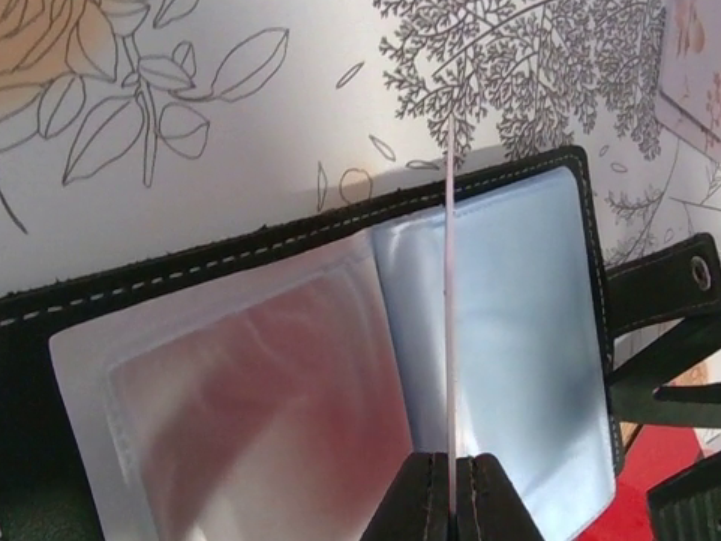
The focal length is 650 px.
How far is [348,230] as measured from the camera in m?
0.133

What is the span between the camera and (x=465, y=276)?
0.469 ft

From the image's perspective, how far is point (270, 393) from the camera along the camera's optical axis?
122mm

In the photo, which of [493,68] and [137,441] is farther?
[493,68]

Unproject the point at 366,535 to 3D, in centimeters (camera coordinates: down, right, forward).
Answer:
(2.7, 0.1, 6.8)

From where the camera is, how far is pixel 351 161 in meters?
0.138

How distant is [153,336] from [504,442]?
3.32 inches

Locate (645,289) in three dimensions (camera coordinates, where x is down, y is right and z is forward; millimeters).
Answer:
(6, 86, 188)

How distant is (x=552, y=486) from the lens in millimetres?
165

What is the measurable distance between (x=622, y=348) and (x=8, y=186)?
172 mm

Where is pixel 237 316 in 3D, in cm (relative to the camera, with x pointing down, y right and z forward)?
(0.8, -2.1, 11.9)

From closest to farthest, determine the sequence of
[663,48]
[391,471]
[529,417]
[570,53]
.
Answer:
[391,471] → [529,417] → [570,53] → [663,48]

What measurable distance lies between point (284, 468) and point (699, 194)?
0.189 metres

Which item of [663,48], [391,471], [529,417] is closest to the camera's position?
[391,471]

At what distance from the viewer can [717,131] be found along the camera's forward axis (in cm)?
23.2

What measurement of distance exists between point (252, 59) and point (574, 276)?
96 millimetres

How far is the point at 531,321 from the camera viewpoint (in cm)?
15.6

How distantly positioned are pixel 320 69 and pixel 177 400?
69mm

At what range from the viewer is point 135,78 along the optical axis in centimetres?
11.2

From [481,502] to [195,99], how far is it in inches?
3.31

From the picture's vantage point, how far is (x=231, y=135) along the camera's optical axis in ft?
0.402

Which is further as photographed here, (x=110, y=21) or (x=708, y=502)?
(x=708, y=502)

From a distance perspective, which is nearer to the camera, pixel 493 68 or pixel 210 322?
pixel 210 322
